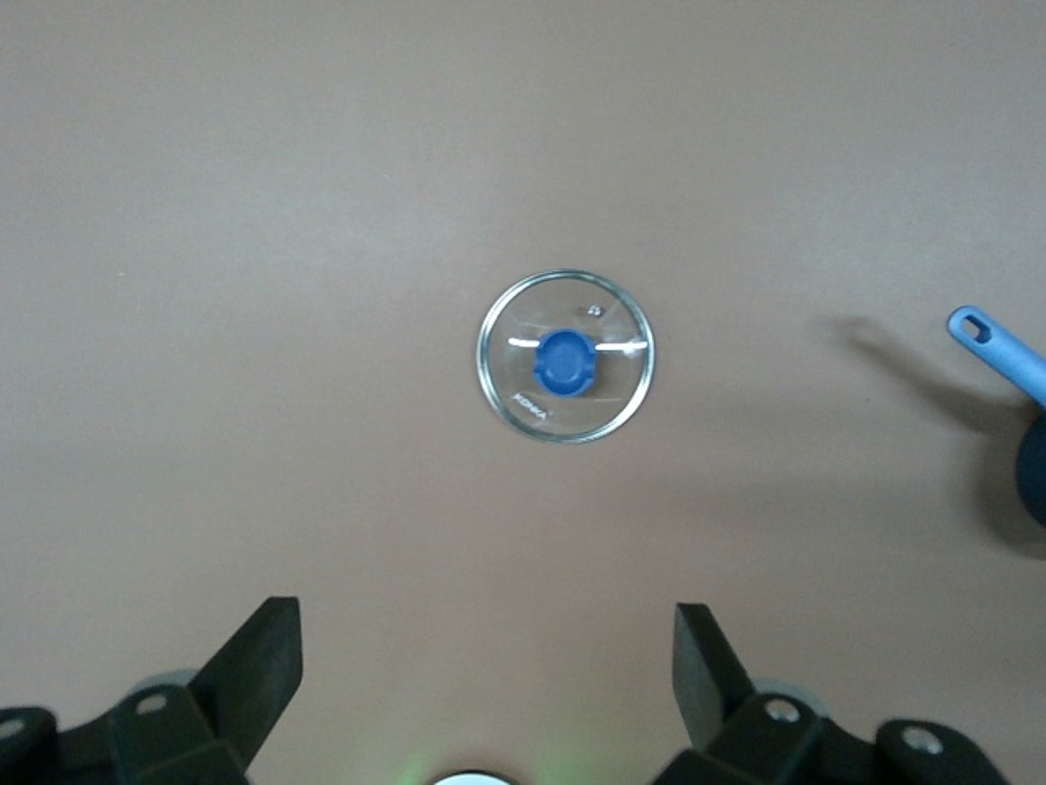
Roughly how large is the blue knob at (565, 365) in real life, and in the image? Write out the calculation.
Actual size: about 6.1 cm
Edge pixels: (565, 329), (565, 396)
Apparent size = 396 - 329 = 67 px
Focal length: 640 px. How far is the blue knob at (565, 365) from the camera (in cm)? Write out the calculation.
Distance from the camera = focal length * actual size / apparent size = 640 * 6.1 / 67 = 58.3 cm
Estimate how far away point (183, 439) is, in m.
0.67
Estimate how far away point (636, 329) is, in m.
0.63
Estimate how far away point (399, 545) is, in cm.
67.0
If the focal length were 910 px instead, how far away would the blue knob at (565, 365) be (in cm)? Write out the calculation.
Distance from the camera = focal length * actual size / apparent size = 910 * 6.1 / 67 = 82.9 cm
